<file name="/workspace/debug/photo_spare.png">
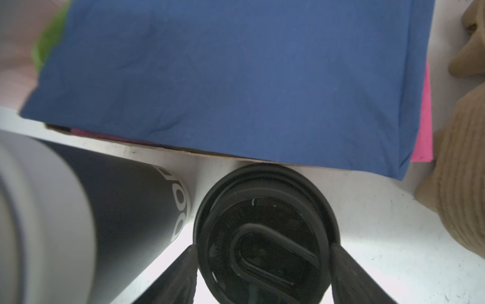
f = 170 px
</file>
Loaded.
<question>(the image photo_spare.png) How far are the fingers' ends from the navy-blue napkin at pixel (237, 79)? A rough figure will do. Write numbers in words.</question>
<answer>Ninety-four millimetres</answer>
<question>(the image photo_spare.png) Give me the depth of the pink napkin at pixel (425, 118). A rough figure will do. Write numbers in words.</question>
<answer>Ninety-one millimetres</answer>
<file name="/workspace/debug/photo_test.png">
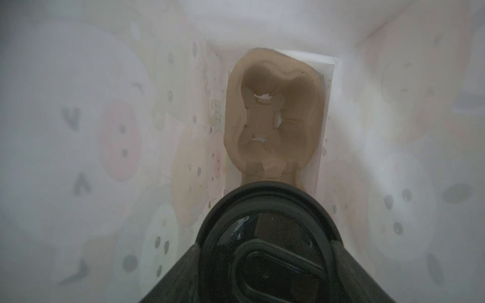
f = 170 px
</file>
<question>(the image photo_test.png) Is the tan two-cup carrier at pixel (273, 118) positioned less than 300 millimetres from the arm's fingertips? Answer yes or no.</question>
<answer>Yes</answer>
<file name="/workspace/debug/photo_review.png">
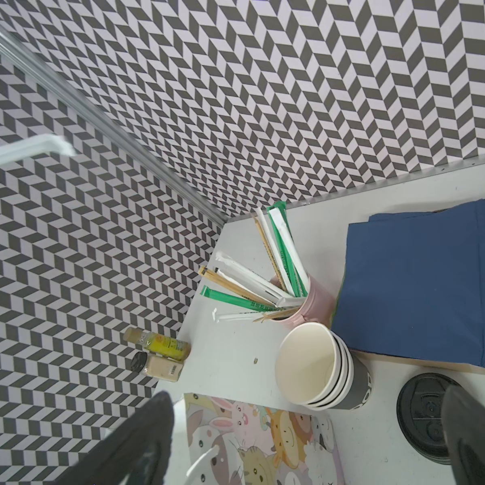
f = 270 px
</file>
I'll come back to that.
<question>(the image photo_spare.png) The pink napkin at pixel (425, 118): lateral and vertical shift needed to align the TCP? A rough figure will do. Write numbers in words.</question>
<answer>Right by eighty-nine millimetres; up by sixty-five millimetres</answer>
